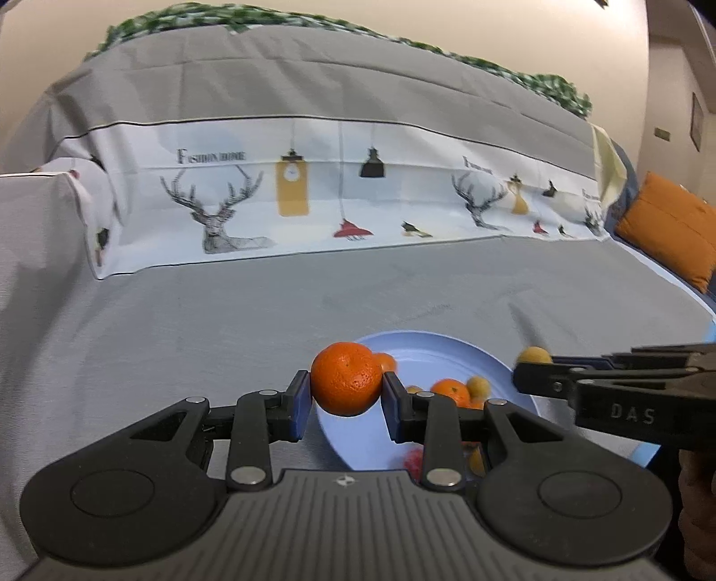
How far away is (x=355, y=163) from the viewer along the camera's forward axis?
2.095 ft

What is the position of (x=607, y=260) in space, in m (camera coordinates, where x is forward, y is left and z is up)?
(0.761, -0.764, 0.113)

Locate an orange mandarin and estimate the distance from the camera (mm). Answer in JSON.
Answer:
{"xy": [346, 378], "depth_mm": 139}

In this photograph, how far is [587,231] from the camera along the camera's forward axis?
962mm

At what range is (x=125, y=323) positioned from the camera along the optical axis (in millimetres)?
327

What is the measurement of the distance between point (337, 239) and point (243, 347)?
0.331 meters

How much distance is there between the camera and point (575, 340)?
0.401 m

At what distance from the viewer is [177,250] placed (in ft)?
1.647

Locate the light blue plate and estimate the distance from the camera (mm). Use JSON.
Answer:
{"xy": [430, 353], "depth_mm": 341}

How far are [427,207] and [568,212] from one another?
23.46 inches

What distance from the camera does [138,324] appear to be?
330mm

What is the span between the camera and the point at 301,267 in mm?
502

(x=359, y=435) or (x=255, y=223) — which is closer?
(x=359, y=435)

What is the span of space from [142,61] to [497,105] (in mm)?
853

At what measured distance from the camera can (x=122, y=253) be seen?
0.469 metres

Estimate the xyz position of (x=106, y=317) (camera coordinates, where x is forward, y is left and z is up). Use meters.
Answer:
(0.327, 0.295, -0.023)

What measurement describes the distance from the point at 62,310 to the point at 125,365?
0.422ft

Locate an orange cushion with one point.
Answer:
[667,228]

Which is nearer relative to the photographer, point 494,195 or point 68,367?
point 68,367
